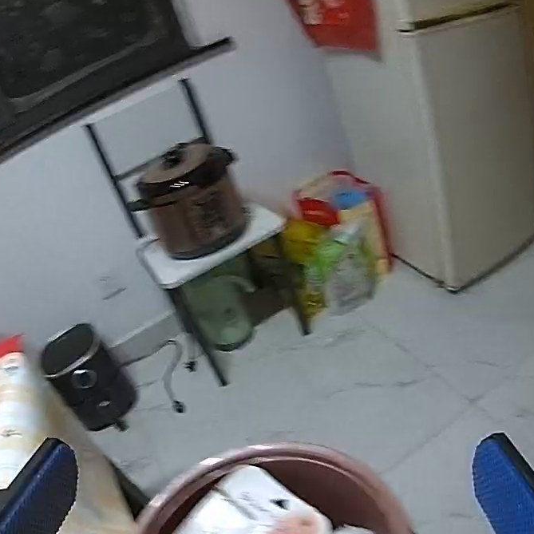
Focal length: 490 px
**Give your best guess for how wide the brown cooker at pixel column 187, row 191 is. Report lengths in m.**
0.266 m

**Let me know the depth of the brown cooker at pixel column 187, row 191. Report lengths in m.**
1.214 m

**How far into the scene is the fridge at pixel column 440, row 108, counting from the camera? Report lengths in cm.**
117.7 cm

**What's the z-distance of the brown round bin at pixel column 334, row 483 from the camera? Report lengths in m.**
0.425 m

